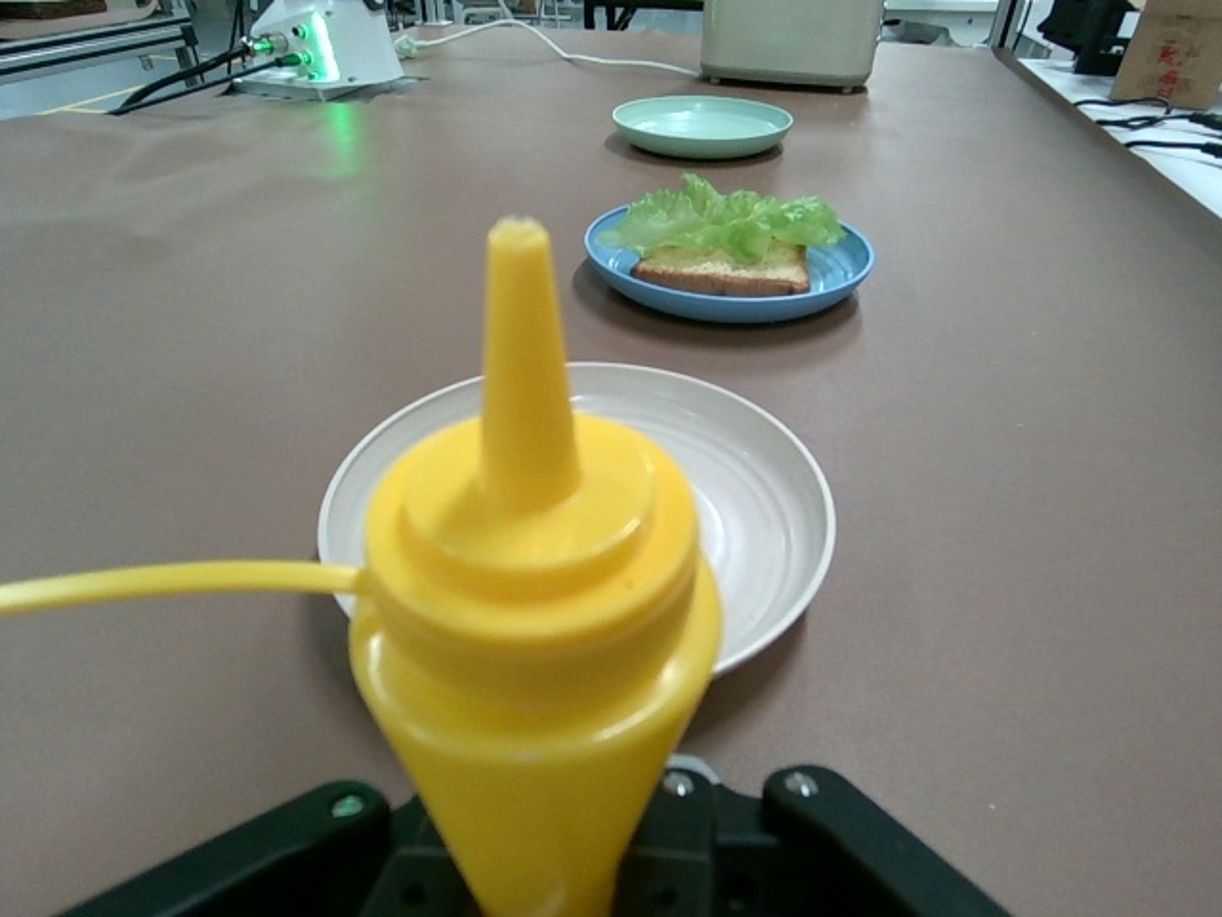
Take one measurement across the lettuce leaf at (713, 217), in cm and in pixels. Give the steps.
True size ≈ 14.9 cm
Opposite edges: (626, 213), (838, 225)
Apparent size = √((838 − 626)² + (225 − 213)²) = 212 px
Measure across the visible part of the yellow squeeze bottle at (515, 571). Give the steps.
True size ≈ 3.8 cm
Opposite edges: (370, 508), (714, 657)
Apparent size = √((714 − 370)² + (657 − 508)²) = 375 px
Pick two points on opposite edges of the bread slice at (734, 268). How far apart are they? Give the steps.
True size ≈ 11.4 cm
Opposite edges: (632, 268), (806, 268)
Apparent size = 806 − 632 = 174 px
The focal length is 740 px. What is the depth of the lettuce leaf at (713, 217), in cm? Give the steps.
Distance from the camera = focal length × true size / apparent size = 740 × 14.9 / 212 = 52.0 cm
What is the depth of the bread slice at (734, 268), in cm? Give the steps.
Distance from the camera = focal length × true size / apparent size = 740 × 11.4 / 174 = 48.5 cm
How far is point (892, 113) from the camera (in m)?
0.964
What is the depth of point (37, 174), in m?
0.700
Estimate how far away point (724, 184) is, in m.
0.700
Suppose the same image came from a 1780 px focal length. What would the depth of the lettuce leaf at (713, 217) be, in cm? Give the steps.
Distance from the camera = focal length × true size / apparent size = 1780 × 14.9 / 212 = 125.1 cm
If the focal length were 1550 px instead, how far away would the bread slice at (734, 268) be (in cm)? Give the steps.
Distance from the camera = focal length × true size / apparent size = 1550 × 11.4 / 174 = 101.6 cm
